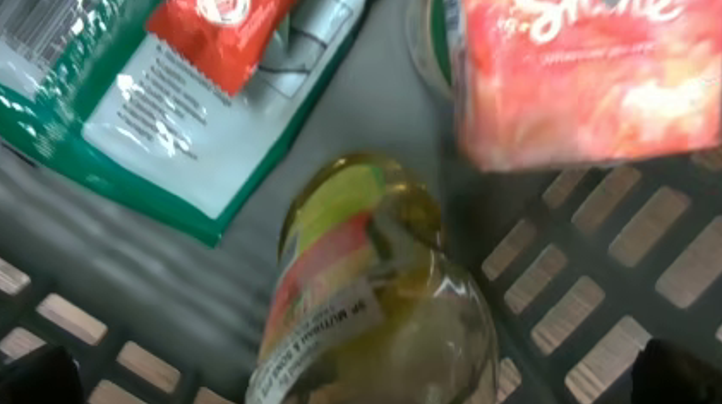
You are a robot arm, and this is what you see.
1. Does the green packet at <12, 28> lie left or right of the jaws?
Left
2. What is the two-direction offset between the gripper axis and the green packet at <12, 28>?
Left: 0.119 m / up: 0.034 m
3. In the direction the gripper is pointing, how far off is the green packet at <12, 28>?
0.122 m
